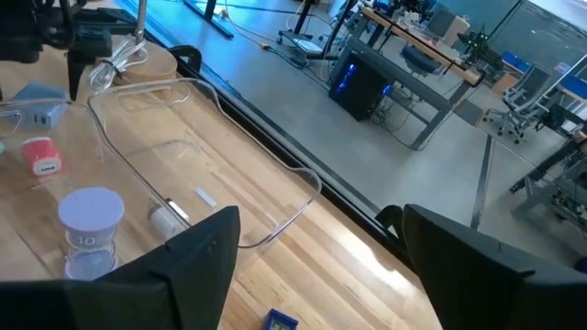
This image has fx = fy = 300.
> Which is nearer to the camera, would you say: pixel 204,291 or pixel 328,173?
Pixel 204,291.
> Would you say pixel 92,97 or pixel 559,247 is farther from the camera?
Pixel 559,247.
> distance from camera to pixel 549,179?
Approximately 10.5 feet.
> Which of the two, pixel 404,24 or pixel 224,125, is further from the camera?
Pixel 404,24.
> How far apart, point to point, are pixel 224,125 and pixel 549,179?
Approximately 12.9 feet.
